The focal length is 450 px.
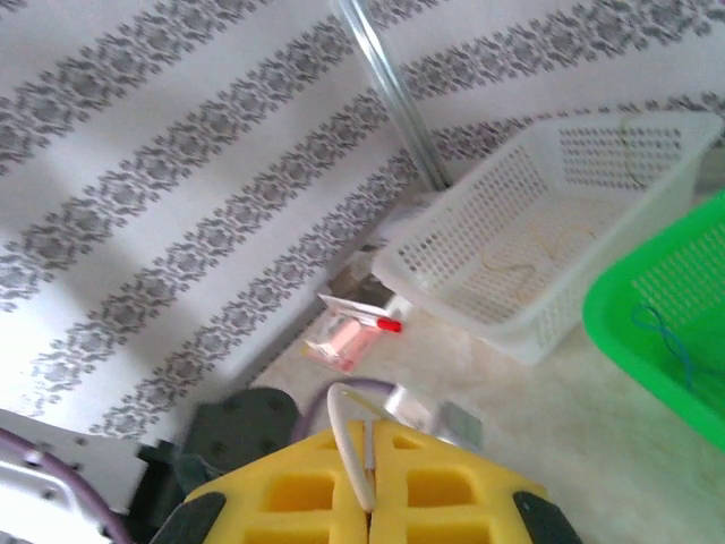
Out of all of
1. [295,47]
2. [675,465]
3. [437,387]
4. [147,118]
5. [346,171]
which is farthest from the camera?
[346,171]

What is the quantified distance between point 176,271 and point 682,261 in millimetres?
649

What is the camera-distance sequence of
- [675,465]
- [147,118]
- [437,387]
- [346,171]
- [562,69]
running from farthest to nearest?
1. [346,171]
2. [147,118]
3. [562,69]
4. [437,387]
5. [675,465]

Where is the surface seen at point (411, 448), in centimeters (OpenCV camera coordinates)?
(0.9, 3.0, 7.8)

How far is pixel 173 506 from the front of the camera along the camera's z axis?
0.913 feet

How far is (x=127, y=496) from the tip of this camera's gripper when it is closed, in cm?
24.5

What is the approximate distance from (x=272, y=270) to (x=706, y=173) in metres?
0.639

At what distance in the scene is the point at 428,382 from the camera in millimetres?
529

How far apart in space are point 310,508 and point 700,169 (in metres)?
0.654

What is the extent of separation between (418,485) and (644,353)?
1.265 ft

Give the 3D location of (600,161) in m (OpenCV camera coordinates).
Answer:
(0.315, -0.153, 0.586)

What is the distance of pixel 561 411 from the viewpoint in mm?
415

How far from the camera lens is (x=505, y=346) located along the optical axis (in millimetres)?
435

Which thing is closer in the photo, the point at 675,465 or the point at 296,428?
the point at 296,428

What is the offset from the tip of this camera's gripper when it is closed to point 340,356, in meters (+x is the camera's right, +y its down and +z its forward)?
(-0.033, 0.080, 0.553)

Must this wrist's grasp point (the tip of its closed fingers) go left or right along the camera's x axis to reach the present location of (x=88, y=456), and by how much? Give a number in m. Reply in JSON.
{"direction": "left", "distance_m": 0.169}

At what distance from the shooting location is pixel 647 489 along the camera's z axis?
1.093 ft

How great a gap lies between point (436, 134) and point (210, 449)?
2.474ft

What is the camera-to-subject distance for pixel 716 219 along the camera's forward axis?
0.372 metres

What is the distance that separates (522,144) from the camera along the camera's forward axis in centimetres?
64.4

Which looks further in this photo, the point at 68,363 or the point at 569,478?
the point at 68,363

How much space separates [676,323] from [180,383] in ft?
2.248

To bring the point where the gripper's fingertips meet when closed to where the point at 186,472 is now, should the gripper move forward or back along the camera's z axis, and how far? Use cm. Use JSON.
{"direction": "forward", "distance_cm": 13.7}

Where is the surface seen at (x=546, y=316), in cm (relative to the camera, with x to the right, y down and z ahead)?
(17.2, 3.7, 41.6)

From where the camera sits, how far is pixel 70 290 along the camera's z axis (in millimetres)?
623

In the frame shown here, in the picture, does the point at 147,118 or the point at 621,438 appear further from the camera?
the point at 147,118

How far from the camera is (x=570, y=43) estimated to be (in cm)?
55.4
